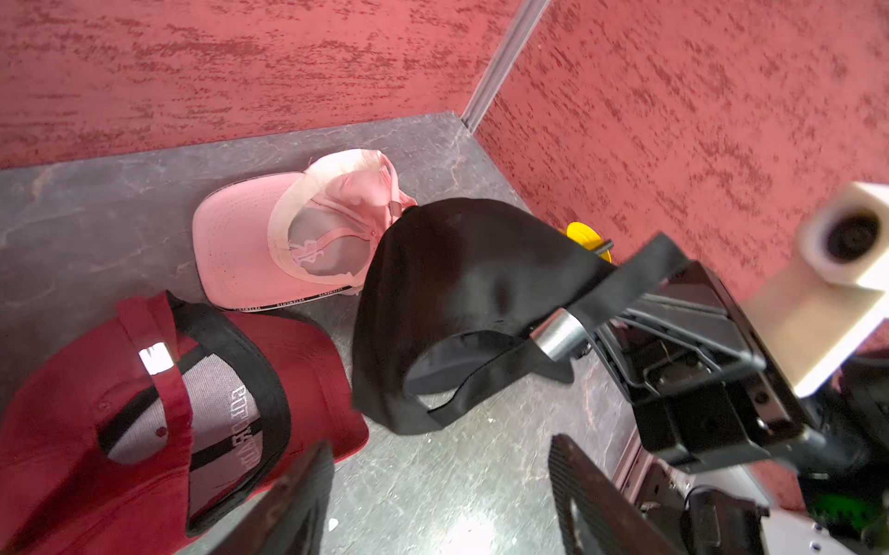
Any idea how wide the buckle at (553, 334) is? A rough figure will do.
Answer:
About 21 mm
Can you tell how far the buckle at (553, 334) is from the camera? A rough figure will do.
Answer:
About 146 mm
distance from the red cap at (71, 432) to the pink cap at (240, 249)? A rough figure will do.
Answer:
About 208 mm
